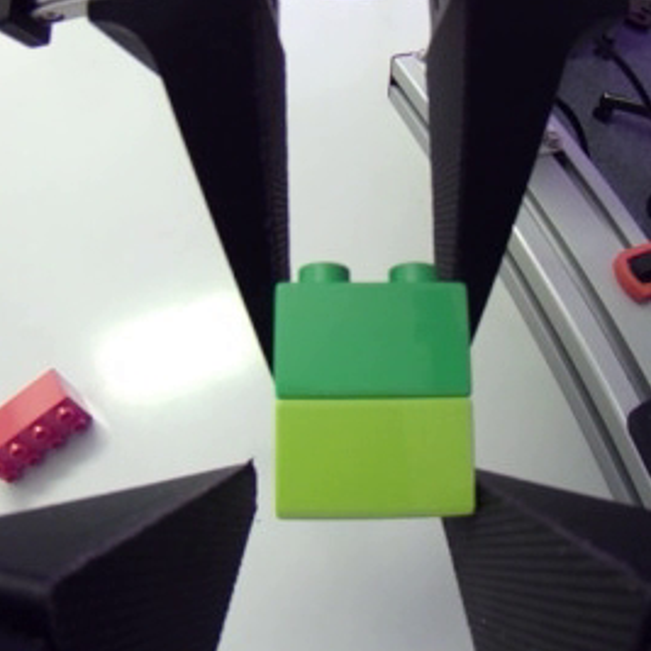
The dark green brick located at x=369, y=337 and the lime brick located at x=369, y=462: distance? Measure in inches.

I get 0.8 inches.

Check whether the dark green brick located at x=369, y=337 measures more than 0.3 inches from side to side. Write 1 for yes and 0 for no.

1

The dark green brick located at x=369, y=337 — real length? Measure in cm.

3.1 centimetres end to end.

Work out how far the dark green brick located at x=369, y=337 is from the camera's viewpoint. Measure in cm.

It's about 8.9 centimetres away.

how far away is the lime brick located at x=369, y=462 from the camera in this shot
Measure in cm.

Its depth is about 8.7 centimetres.

